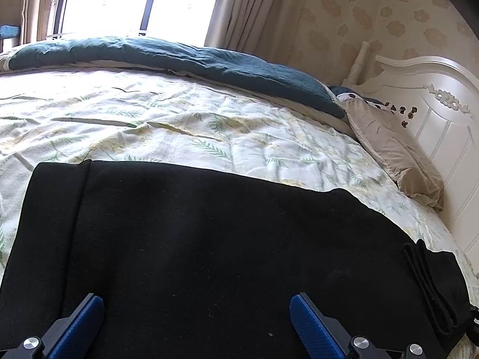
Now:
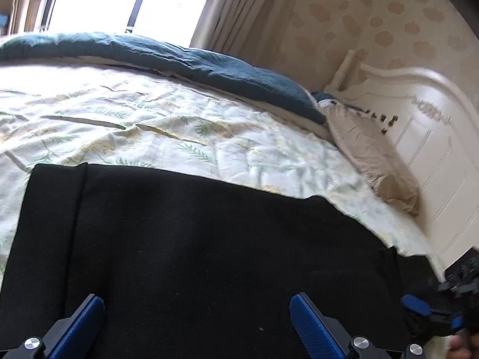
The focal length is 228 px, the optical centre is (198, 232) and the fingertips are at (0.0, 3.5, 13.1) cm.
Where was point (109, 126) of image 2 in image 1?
[120, 126]
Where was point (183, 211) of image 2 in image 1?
[189, 205]
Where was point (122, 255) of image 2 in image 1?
[121, 254]
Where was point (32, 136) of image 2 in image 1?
[42, 138]
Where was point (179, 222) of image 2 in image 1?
[183, 218]
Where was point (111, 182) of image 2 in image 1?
[114, 179]
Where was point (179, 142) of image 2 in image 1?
[192, 138]
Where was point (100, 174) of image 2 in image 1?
[102, 170]
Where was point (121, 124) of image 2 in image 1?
[132, 123]
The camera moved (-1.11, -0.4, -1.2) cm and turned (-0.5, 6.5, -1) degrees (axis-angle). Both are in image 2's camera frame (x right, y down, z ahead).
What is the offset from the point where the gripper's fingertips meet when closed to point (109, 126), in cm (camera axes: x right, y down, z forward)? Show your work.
Same point in image 1: (120, 126)
Lens distortion: too large to triangulate
Estimated depth ≈ 24.8 cm
Right of the camera ≈ -11.1 cm
Down from the camera ≈ -13.2 cm
From the fingertips = (right, down, depth) - fingertips = (-11.1, -13.2, 24.8) - (0.0, 3.5, 13.1) = (-11.1, -16.7, 11.7) cm
Between the fingers? no
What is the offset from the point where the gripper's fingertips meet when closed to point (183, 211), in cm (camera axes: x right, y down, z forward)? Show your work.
Same point in image 1: (189, 205)
Lens distortion: small
Corrected for the turn = (189, 205) rotated by (0.5, -6.5, 1) degrees = (163, 202)
Parallax in x = 163 - 183 = -20 px
Pixels from centre = 163 - 198 = -35 px
Depth = (focal length · move right - pixels from centre · move ahead) / parallax = (228 · (-1.11) - (-35) · (-1.2)) / (-20) = (-253.08 - 42) / (-20) = -295.08 / (-20) = 14.8 cm
Right of the camera = (x - centre x) · depth / focal length = (183 - 198) · 14.8 / 228 = -1.0 cm
Down from the camera = (y - centre y) · depth / focal length = (211 - 232) · 14.8 / 228 = -1.4 cm
From the fingertips = (right, down, depth) - fingertips = (-1.0, -1.4, 14.8) - (0.0, 3.5, 13.1) = (-1.0, -4.9, 1.7) cm
Between the fingers? no
